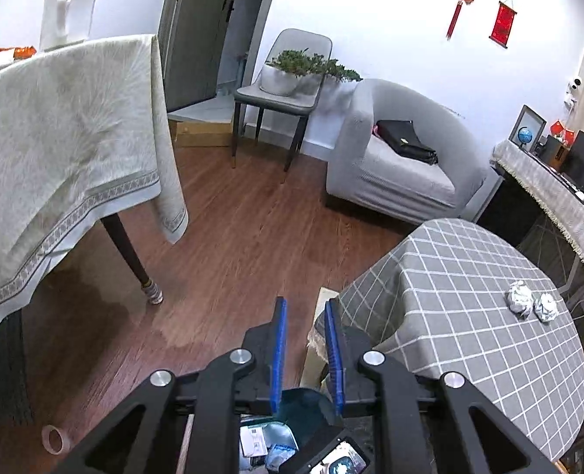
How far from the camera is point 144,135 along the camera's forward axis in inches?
14.32

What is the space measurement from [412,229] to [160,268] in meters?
1.24

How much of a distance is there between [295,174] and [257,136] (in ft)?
1.41

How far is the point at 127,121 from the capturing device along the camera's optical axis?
0.33 meters

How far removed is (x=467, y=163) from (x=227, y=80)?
2.68 m

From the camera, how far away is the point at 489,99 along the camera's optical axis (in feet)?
3.90

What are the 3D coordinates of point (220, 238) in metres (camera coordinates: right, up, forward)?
(-0.280, -0.005, 1.018)

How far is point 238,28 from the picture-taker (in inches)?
86.21

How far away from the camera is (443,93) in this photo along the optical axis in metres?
1.28

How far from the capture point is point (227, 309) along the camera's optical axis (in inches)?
31.27

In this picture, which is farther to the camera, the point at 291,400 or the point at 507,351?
the point at 291,400

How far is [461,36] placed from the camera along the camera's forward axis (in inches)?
39.70

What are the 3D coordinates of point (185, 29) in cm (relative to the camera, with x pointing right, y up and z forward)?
(-90.8, 169.9, 157.3)

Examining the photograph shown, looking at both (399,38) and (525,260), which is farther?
(399,38)

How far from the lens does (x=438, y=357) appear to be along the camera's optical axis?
22.4 centimetres

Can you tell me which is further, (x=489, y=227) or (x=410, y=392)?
(x=489, y=227)

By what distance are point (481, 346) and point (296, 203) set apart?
3.695 feet
